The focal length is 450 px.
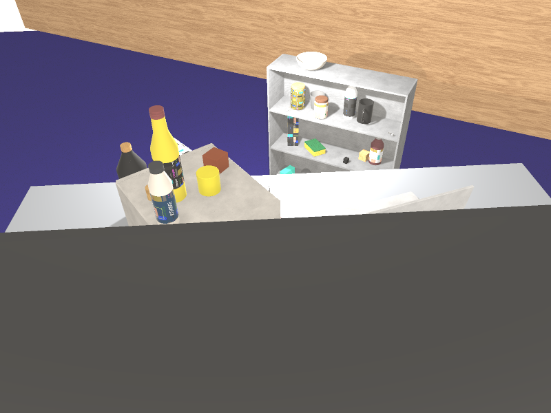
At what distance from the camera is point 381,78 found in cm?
209.3

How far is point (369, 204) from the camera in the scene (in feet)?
5.07

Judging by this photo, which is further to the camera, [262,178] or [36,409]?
[262,178]

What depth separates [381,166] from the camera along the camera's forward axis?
236.1cm

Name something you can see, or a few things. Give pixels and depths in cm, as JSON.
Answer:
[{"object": "bottle", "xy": [167, 151], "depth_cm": 97.0}, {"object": "block", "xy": [216, 159], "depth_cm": 111.5}, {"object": "cylinder", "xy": [208, 180], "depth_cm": 104.6}]

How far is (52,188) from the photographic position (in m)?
1.66

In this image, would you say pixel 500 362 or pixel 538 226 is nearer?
pixel 538 226

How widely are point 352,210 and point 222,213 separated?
2.037 feet

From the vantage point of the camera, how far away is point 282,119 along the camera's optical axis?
8.352 feet

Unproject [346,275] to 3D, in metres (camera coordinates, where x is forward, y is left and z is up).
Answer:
(0.773, -0.121, -0.118)

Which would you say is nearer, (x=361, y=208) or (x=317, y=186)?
(x=361, y=208)

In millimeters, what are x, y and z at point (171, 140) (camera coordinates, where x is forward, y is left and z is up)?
(972, 225, 143)

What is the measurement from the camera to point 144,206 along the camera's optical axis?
105.2cm

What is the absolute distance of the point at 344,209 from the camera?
1.53m

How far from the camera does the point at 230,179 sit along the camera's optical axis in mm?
1127

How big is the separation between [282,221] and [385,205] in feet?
3.02

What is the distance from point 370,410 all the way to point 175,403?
0.47m

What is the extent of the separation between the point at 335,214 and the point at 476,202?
0.51 meters
